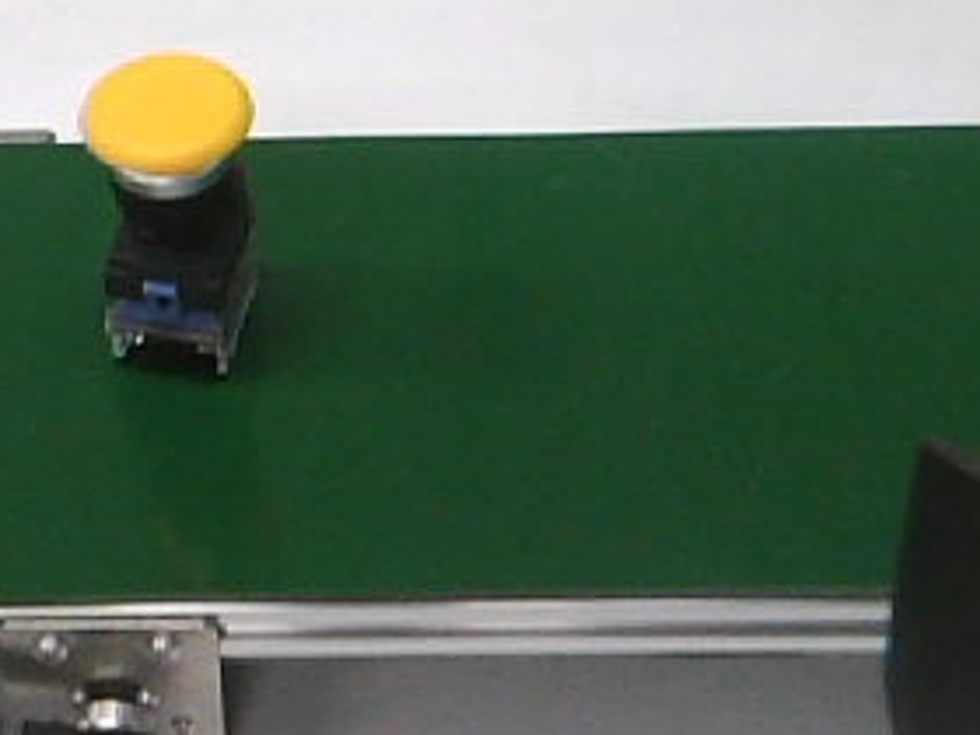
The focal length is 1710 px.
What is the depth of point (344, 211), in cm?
45.9
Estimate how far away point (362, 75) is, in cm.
60.4
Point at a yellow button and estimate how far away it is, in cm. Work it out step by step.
Position in the image: (169, 113)
Edge pixels: (85, 115), (250, 115)
Span in the image = 250 - 85 = 165 px
Physical span ≈ 3.7 cm
Distance = focal length · physical span / span in the image = 1710 · 3.7 / 165 = 38.3 cm
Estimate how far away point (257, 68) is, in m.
0.61
